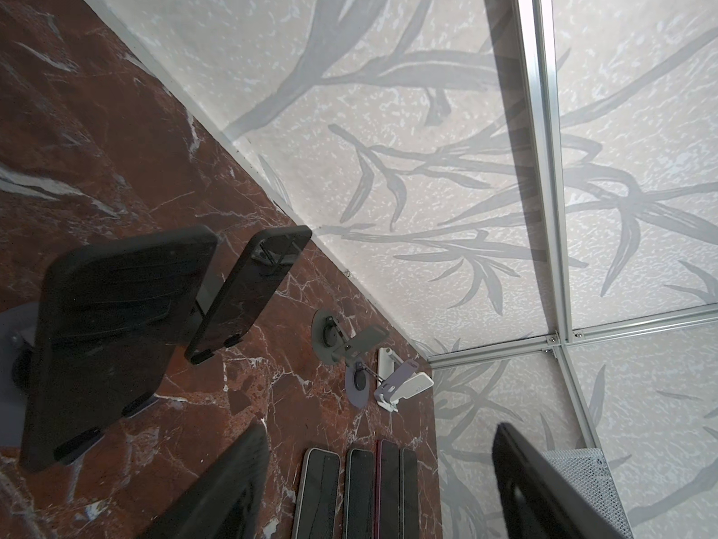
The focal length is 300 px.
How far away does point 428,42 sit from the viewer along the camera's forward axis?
0.343 m

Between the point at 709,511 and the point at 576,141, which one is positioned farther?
the point at 709,511

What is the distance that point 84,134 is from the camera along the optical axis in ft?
0.921

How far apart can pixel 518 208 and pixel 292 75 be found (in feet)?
1.325

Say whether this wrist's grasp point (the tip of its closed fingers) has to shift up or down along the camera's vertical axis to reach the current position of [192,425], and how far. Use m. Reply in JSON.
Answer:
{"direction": "down", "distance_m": 0.085}

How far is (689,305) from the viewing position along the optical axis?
668 millimetres

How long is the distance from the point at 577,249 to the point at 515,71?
0.377 m

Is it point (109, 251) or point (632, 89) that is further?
point (632, 89)

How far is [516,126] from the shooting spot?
405mm

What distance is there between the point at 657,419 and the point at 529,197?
0.589 metres

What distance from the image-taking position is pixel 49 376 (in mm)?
138

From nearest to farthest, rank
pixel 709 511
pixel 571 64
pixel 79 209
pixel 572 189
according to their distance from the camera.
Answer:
pixel 79 209, pixel 571 64, pixel 572 189, pixel 709 511

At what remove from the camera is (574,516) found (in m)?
0.057

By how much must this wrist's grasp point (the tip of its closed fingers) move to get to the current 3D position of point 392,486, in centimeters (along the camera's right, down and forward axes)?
(5.7, 31.6, 44.9)

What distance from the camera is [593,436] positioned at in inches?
25.77

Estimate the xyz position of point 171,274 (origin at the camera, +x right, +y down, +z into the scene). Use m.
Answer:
(-0.093, 0.002, 0.160)

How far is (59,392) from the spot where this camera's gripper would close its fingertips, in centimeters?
15.4

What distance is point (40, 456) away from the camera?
171mm

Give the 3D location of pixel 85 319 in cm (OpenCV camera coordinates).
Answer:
(-11.1, 1.9, 13.3)

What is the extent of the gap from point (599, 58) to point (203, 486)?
1.644ft

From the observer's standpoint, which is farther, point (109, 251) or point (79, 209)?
point (79, 209)

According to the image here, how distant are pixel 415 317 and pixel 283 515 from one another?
0.526 m

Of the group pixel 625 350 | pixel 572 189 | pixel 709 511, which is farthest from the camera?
pixel 625 350

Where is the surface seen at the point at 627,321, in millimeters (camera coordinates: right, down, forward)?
(698, 126, 731)

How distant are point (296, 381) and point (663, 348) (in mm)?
867

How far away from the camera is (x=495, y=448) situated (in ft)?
0.295

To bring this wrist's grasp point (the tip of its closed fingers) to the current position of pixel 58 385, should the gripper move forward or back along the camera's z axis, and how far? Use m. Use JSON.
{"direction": "forward", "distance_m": 0.052}
